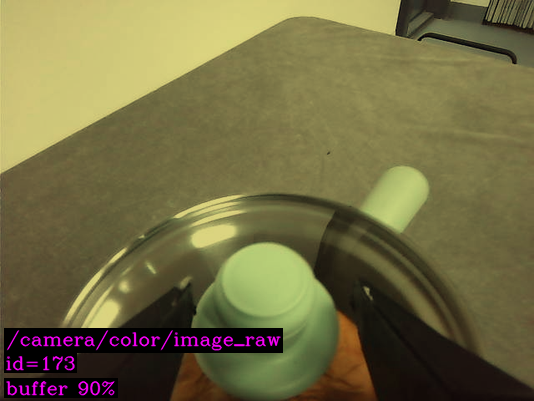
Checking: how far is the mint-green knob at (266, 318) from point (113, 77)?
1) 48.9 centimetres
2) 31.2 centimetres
1
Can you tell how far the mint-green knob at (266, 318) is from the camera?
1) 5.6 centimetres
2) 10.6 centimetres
2
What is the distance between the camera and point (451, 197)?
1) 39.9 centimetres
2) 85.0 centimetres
1
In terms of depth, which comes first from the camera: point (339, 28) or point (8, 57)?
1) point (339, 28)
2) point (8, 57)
2
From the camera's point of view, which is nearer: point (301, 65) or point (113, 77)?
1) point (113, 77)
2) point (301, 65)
1
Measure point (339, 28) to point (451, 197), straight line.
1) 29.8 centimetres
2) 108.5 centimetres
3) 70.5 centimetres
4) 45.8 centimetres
4
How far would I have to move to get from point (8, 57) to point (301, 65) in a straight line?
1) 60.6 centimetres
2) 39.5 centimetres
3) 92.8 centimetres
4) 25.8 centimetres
2
